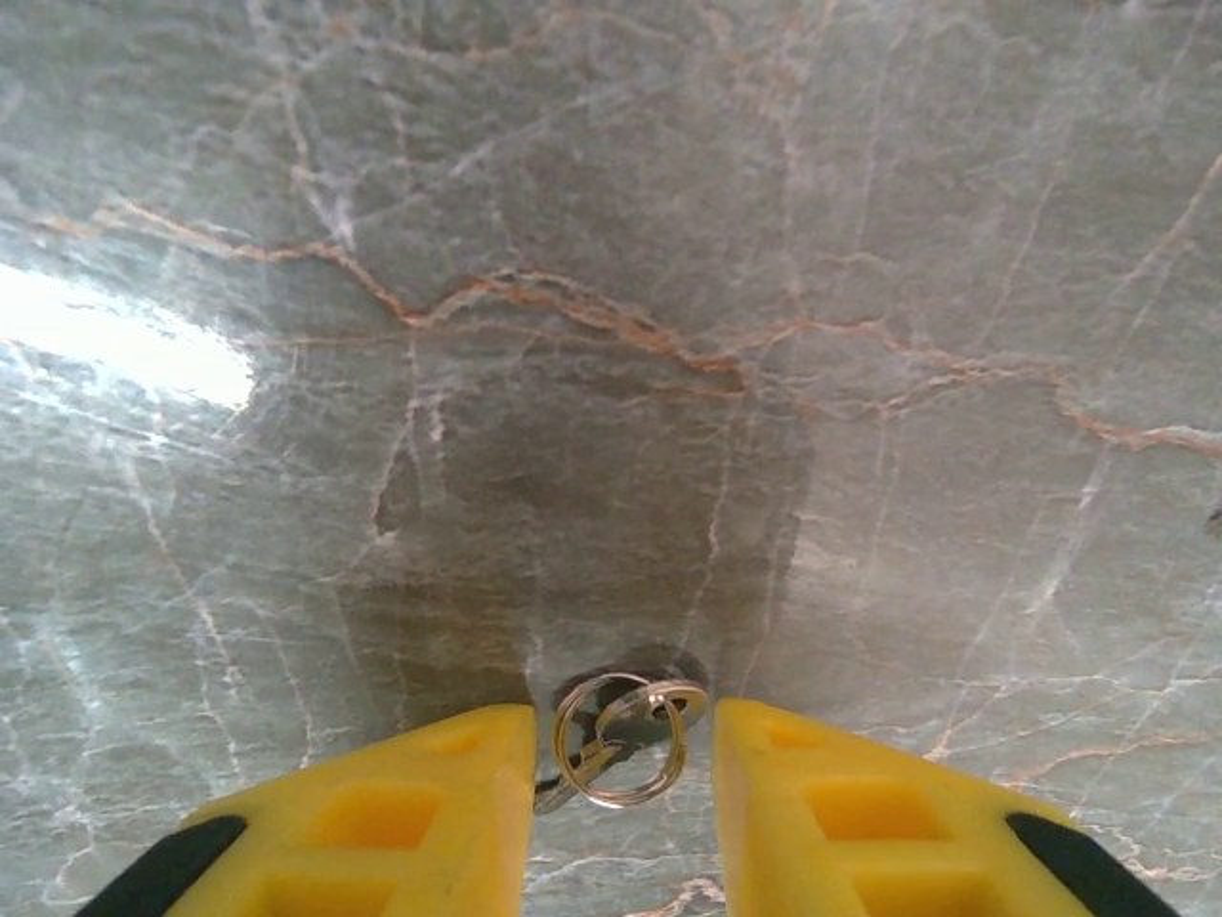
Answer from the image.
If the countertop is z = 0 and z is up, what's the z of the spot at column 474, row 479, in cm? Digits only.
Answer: 0.0
